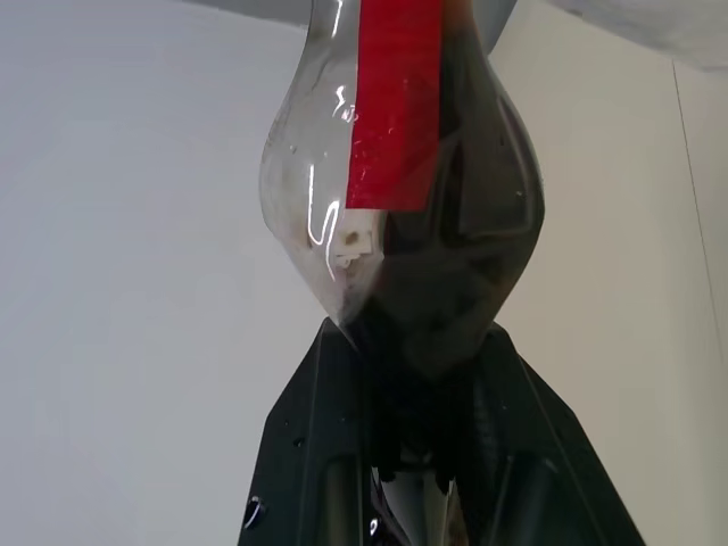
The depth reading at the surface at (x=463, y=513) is 6.8 cm.
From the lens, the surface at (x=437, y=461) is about 7.4 cm away.
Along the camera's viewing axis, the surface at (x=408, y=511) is 7.7 cm out.
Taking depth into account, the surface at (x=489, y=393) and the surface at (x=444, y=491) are 2.3 cm apart.
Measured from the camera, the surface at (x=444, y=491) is 7.6 cm away.
